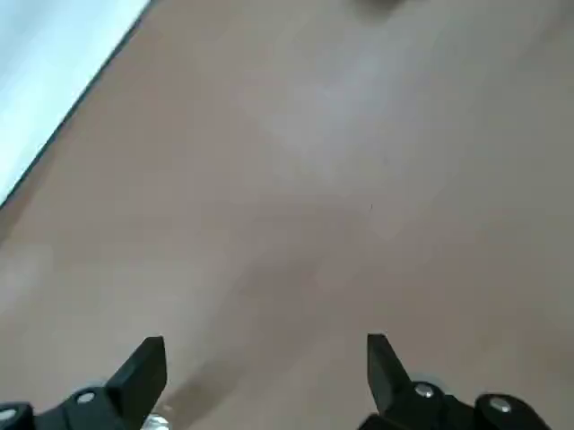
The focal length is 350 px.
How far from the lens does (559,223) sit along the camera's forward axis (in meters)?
0.475

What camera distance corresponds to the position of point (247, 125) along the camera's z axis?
0.483 m

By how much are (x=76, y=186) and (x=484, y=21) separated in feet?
1.995

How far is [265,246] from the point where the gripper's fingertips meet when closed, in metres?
0.352

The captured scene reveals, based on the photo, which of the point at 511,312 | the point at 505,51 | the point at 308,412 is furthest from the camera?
the point at 308,412

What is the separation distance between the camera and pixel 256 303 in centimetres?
52.0

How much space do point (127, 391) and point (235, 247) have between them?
0.403m

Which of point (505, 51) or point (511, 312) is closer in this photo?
point (505, 51)

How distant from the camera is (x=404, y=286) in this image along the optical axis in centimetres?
50.2

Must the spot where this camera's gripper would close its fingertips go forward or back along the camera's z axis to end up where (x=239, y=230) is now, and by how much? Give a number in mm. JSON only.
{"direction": "forward", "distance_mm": 350}

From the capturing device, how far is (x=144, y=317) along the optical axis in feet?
1.754

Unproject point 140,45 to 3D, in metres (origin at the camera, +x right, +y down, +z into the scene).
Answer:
(-0.204, -0.237, 0.476)

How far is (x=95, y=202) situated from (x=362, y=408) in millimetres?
513

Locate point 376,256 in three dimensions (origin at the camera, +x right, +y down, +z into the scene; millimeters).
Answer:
(126, 58, 498)

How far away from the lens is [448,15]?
44.6cm

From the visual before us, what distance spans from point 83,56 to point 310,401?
1.998ft

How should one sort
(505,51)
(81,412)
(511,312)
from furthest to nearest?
(511,312) → (505,51) → (81,412)

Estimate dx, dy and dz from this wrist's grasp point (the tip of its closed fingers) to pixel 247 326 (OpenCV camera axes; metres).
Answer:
(-0.054, 0.113, 0.370)

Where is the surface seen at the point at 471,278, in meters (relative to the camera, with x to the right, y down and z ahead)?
(0.262, 0.088, 0.494)

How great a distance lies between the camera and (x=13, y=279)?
539 mm

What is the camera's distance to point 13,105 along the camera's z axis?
49.8cm

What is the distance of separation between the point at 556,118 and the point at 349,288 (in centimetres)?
35.8

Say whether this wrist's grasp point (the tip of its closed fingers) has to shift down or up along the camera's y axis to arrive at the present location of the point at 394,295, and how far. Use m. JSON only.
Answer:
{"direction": "down", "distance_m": 0.060}

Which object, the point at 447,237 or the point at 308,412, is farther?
the point at 308,412

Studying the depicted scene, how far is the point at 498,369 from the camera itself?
51.1 centimetres

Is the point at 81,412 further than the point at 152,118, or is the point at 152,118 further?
the point at 152,118

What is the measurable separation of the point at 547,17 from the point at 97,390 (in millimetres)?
597
